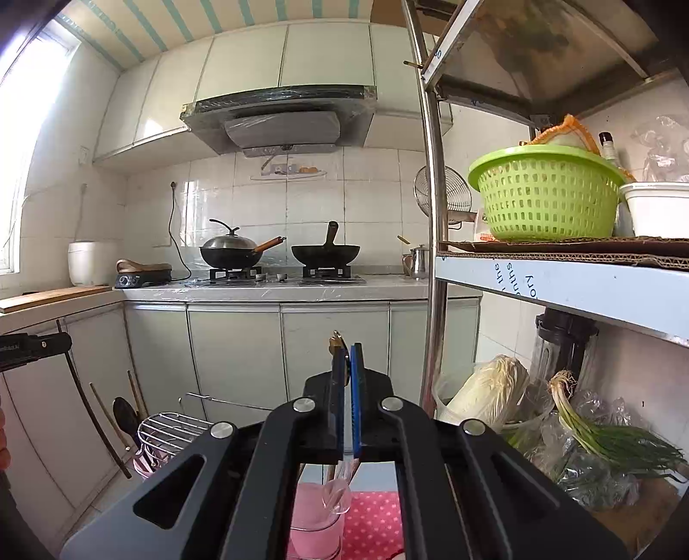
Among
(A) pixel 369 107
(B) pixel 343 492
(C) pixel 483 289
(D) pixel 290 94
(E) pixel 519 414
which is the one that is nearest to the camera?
(B) pixel 343 492

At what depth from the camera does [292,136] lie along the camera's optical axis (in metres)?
1.256

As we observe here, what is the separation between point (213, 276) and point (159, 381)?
562 mm

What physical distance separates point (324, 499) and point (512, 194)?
356 mm

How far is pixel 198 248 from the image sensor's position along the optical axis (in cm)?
141.9

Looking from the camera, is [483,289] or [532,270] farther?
[483,289]

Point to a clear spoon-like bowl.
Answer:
(338, 495)

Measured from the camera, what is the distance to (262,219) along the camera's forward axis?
1.433 m

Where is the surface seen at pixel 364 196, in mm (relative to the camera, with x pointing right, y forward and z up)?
(103, 1454, 498)

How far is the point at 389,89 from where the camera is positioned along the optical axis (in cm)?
99.8

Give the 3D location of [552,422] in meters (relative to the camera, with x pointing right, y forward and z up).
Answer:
(0.343, 0.295, -0.230)

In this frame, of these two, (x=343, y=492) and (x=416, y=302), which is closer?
(x=343, y=492)

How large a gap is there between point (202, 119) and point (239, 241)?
64.2 centimetres

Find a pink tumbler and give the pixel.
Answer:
(315, 526)

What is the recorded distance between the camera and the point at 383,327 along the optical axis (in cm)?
95.4

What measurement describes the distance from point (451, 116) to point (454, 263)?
1077 millimetres

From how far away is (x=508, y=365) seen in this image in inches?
16.04

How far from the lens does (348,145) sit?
55.66 inches

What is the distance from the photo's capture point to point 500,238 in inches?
10.29
